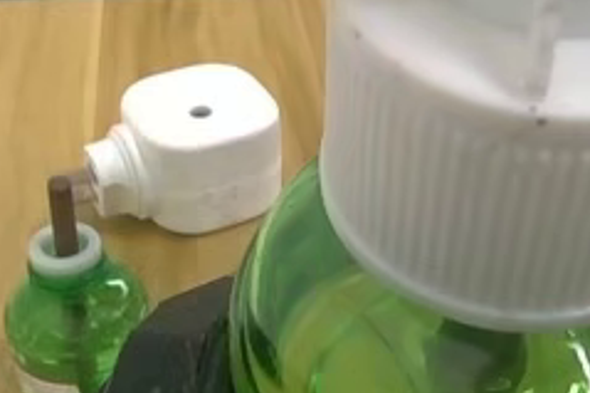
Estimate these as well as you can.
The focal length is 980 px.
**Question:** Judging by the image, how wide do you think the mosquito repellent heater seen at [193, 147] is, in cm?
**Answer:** 6.6cm

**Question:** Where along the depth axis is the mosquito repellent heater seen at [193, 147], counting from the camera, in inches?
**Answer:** 12.9in

